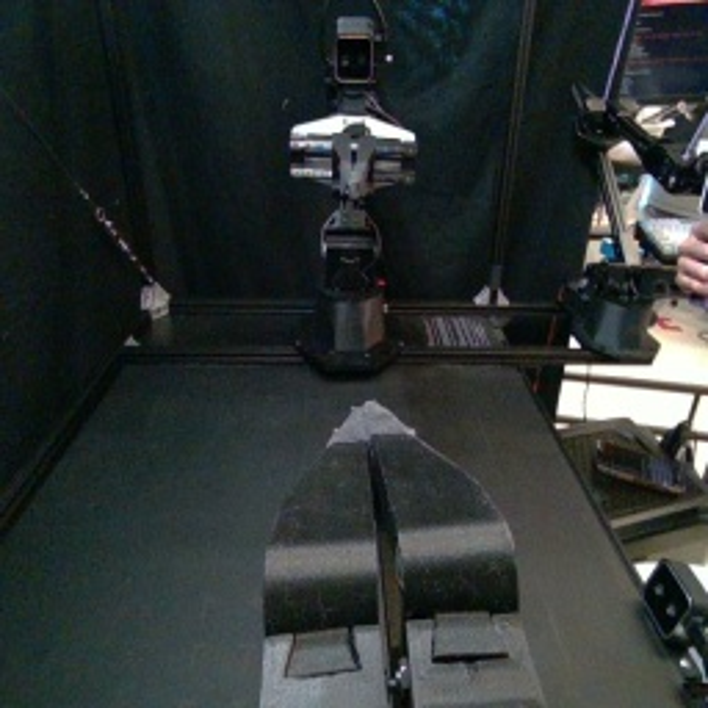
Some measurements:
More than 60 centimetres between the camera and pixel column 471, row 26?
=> Yes.
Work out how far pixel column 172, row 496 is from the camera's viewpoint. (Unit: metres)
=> Looks like 0.563 metres.
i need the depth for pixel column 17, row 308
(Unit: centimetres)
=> Roughly 56.6 centimetres from the viewpoint.
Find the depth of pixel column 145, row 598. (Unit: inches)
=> 18.0 inches or so.
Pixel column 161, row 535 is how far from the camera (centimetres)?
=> 51.8 centimetres, roughly.
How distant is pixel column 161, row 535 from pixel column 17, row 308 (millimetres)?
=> ~302 millimetres
